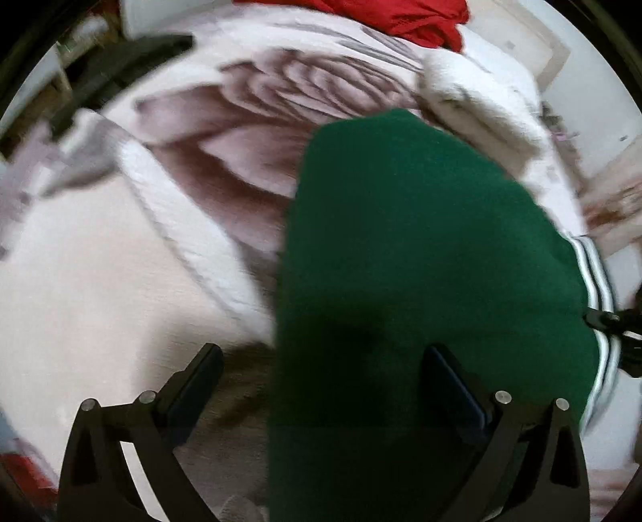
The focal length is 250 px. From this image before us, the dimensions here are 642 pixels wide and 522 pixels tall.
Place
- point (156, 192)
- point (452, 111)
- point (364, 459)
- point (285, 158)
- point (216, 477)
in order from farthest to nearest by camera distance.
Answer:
1. point (452, 111)
2. point (285, 158)
3. point (156, 192)
4. point (216, 477)
5. point (364, 459)

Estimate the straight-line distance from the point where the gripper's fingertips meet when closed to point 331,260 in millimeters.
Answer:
44

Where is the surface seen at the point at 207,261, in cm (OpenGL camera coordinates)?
(-7.5, 1.0, -14.7)

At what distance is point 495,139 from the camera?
26.0 centimetres

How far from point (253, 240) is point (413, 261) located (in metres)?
0.103

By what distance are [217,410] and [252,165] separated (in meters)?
0.181

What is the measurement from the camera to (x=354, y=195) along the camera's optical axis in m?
0.145

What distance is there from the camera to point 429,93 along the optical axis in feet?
0.849

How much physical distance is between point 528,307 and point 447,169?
0.112m

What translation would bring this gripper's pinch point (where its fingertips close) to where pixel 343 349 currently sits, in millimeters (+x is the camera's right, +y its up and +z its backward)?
(10, 0, 17)

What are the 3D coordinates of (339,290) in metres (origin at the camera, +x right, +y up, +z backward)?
(0.008, -0.007, -0.125)

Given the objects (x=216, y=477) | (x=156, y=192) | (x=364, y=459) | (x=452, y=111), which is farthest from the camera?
(x=452, y=111)

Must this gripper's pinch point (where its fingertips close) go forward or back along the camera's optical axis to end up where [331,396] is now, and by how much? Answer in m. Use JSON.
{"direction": "back", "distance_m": 0.025}

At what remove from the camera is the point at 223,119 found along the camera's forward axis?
0.629ft

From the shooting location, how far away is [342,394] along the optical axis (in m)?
0.105

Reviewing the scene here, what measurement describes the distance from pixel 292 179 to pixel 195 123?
125mm

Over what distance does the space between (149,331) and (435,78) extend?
1.420ft

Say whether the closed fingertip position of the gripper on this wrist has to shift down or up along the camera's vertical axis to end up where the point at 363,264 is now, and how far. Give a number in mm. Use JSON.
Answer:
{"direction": "up", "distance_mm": 41}

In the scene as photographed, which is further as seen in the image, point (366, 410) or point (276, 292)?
point (276, 292)

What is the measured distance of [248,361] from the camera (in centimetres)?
14.0

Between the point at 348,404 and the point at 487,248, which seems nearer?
the point at 348,404

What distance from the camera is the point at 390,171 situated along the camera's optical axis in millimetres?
150

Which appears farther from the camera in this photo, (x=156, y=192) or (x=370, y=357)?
(x=156, y=192)

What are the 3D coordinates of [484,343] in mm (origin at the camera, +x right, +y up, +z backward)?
(87, -36, -109)

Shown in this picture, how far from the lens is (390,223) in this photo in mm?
137

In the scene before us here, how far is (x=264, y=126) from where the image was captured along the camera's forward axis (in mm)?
198

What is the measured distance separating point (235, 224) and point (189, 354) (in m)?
0.092
